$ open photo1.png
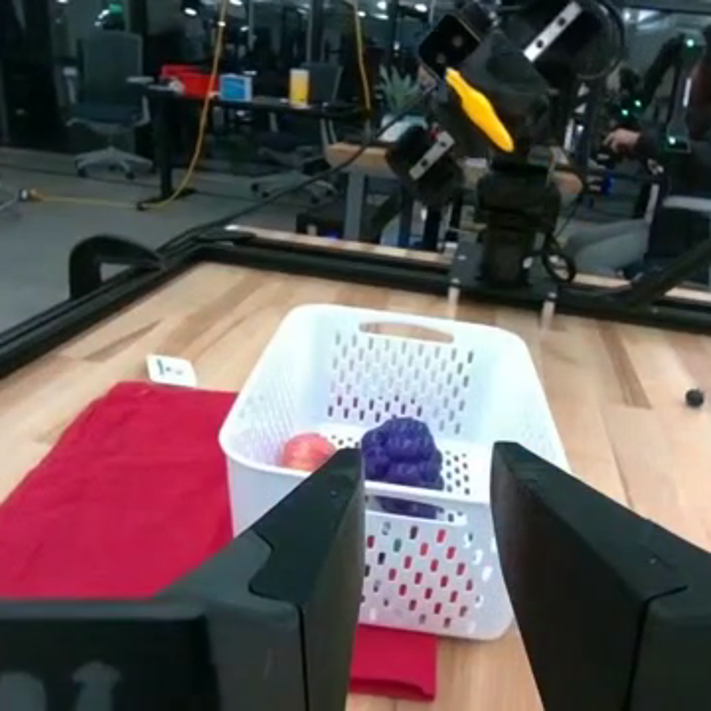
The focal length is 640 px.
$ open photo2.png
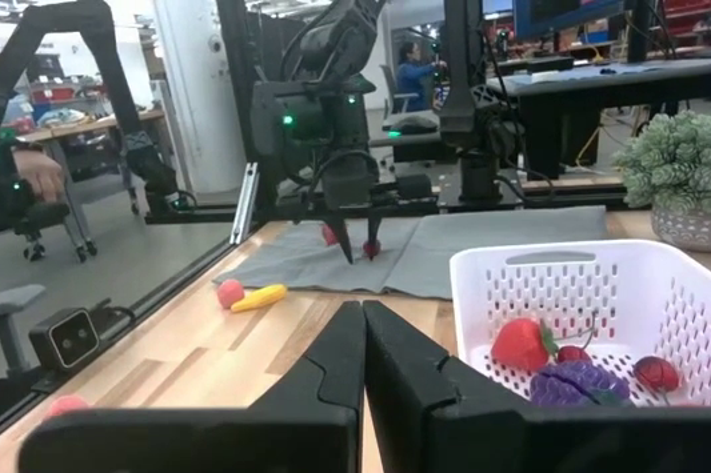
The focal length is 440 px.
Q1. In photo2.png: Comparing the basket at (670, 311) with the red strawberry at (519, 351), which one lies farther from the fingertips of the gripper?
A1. basket

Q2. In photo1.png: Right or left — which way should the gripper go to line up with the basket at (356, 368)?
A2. left

